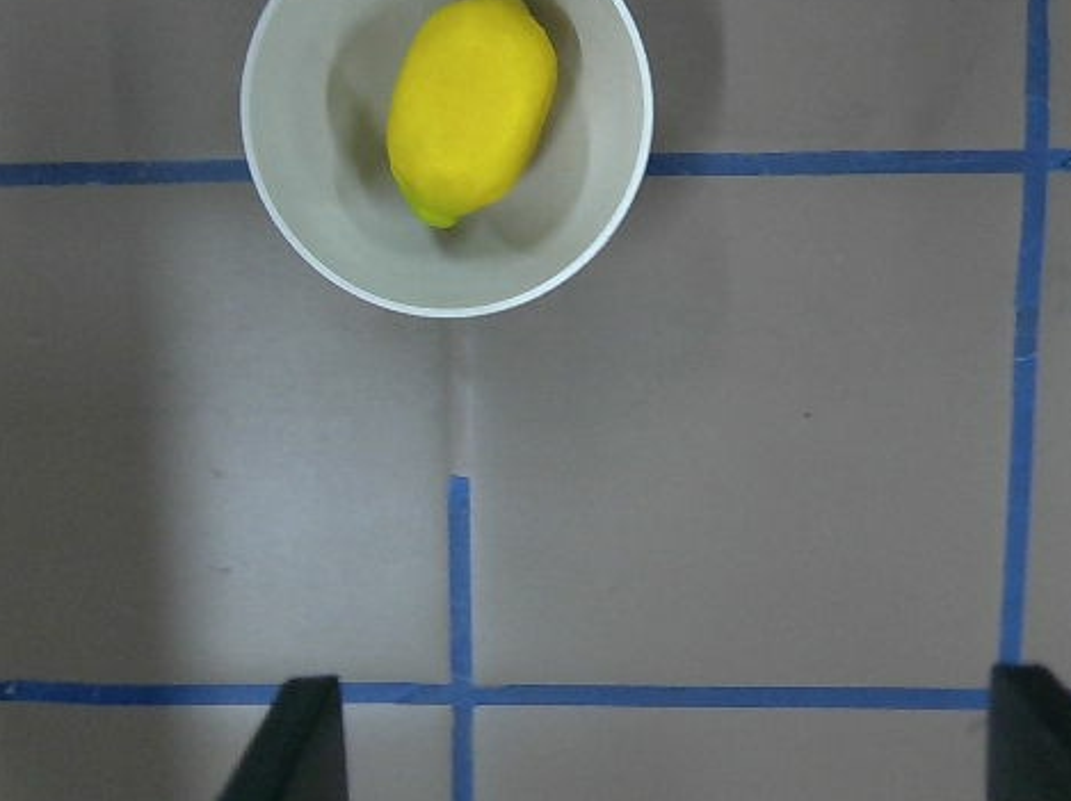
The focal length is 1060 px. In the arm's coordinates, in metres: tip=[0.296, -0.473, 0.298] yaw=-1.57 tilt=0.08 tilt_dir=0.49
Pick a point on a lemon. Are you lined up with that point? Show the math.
Lemon: at (476, 78)
Spot straight below the gripper: (636, 414)
Error right in the image ≈ -0.058 m
Error up in the image ≈ 0.136 m
Image right, in the arm's axes = (cos(yaw), sin(yaw)) = (cos(-1.57), sin(-1.57)) = (0.001, -1.000)
Image up, in the arm's axes = (-sin(yaw), cos(yaw)) = (1.000, 0.001)
Move = error right · image right + error up · image up = -0.058 · (0.001, -1.000) + 0.136 · (1.000, 0.001) = (0.136, 0.058) m
New position = tip + move = (0.296, -0.473) + (0.136, 0.058) = (0.432, -0.415) m
Distance to move = √(0.136² + 0.058²) = 0.148 m
Lined up (within 0.02 m)? 0.148 ≥ 0.02, so no
